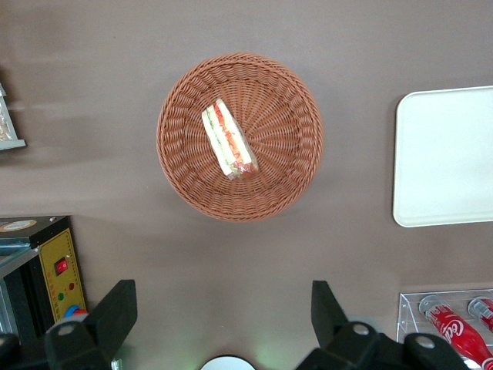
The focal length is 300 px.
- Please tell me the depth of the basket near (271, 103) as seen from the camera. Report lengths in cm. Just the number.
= 55
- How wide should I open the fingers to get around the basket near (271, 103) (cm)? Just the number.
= 29
